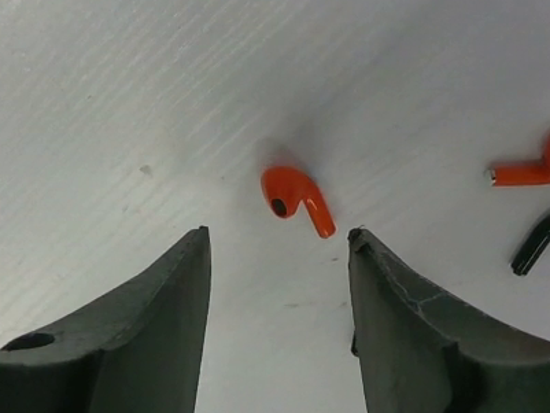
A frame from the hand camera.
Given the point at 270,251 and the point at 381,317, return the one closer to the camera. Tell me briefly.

The point at 381,317 is closest.

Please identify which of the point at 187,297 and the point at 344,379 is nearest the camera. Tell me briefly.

It's the point at 187,297.

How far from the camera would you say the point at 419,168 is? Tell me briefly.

It's 0.167 m away.

